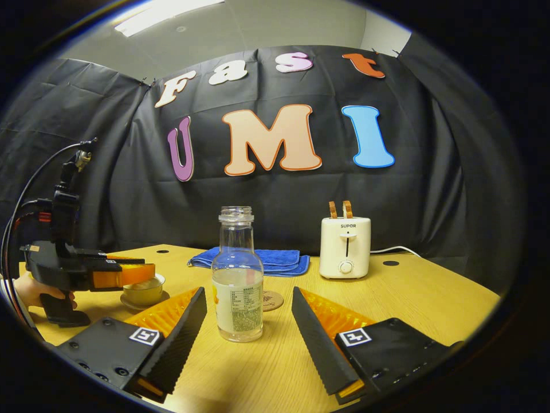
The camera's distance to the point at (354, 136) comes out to 59 centimeters.
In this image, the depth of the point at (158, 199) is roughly 81 centimeters.
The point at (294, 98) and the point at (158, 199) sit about 86 centimeters from each other.
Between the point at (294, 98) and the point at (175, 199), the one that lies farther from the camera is the point at (175, 199).
